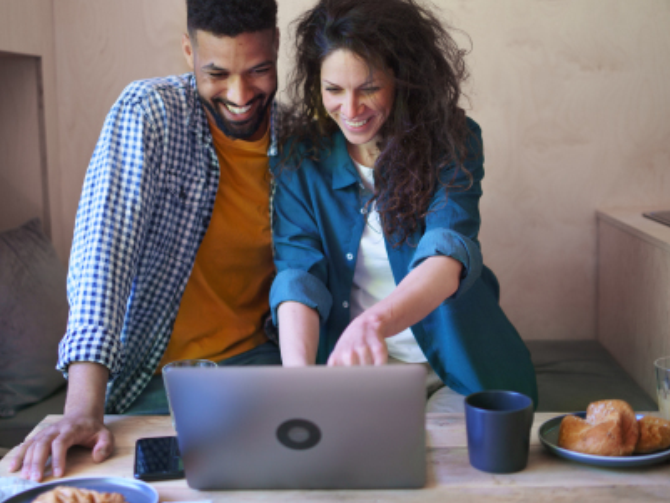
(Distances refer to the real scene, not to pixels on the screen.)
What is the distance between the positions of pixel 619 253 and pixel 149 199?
1276mm

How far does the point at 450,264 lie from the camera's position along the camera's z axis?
1.26m

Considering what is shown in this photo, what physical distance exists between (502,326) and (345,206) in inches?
14.6

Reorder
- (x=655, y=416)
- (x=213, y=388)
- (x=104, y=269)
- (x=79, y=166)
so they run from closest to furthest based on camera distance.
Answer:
(x=213, y=388) < (x=655, y=416) < (x=104, y=269) < (x=79, y=166)

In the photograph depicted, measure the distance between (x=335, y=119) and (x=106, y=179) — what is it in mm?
412

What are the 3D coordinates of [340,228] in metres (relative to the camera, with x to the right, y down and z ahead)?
(0.01, -0.04, 1.50)

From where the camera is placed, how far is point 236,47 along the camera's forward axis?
4.71 ft

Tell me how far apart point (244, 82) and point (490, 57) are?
997 millimetres

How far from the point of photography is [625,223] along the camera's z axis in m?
2.06

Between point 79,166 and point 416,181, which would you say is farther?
point 79,166

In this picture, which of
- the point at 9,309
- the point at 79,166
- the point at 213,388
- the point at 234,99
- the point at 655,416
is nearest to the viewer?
the point at 213,388

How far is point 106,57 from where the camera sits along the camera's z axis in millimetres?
2290

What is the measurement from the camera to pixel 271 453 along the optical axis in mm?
898

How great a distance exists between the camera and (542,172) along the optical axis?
2302 mm

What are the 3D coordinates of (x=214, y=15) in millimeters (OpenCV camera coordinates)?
(-210, -411, 1414)

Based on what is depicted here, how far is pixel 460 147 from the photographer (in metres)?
1.42

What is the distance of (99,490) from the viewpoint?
0.90m

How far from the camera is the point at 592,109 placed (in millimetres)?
2275

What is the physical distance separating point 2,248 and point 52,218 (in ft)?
1.08

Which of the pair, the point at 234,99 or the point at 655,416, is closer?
the point at 655,416

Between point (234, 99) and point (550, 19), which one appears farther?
point (550, 19)

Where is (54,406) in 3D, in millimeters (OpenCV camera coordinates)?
(-641, 355, 1862)

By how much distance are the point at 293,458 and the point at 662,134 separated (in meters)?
1.76
